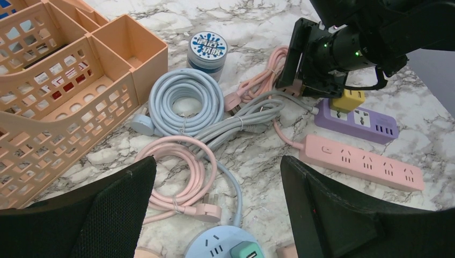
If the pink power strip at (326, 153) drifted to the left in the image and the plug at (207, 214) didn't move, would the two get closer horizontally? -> yes
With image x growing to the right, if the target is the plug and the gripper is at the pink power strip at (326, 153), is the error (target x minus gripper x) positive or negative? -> negative
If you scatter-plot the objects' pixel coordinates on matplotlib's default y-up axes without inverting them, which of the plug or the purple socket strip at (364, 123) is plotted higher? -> the plug
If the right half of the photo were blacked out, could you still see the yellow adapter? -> no
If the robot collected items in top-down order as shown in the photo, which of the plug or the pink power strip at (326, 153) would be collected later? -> the plug
